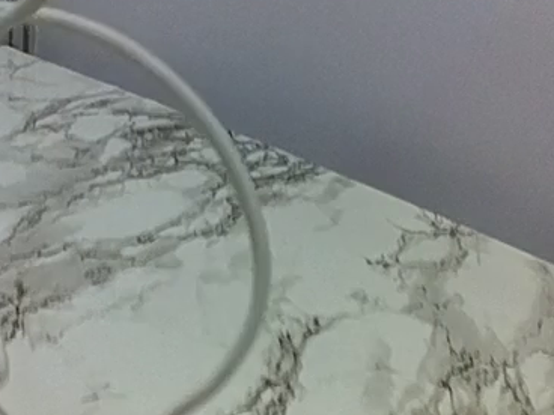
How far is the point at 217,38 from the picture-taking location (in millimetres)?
456

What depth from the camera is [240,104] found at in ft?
1.540

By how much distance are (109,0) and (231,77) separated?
0.177m

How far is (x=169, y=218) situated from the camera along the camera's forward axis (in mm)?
287

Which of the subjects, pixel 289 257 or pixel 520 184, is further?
pixel 520 184

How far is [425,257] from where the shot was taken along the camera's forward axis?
0.985 ft

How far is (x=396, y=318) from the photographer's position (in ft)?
0.812

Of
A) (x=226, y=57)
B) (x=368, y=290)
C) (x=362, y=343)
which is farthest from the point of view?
(x=226, y=57)

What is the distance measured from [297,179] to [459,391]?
0.635 ft

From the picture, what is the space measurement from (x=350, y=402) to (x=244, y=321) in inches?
2.40

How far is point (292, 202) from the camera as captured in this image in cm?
33.0

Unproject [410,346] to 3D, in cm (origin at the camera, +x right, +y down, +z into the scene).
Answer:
(6.3, 6.7, 23.0)

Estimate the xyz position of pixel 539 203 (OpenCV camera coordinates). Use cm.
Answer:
(21.0, -0.4, 37.0)

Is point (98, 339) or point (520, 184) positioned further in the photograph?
point (520, 184)

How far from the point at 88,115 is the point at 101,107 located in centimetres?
1.9

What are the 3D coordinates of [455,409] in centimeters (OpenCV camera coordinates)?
(7.5, 8.8, 19.8)

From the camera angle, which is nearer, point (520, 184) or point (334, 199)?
point (334, 199)

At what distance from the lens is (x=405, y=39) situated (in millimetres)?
375

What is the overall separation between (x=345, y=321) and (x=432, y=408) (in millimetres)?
61

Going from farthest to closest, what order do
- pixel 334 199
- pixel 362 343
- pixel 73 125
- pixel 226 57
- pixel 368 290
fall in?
pixel 226 57, pixel 73 125, pixel 334 199, pixel 368 290, pixel 362 343

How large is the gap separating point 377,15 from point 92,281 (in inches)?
11.39

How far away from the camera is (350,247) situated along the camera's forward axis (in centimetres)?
29.6

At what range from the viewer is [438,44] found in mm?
364
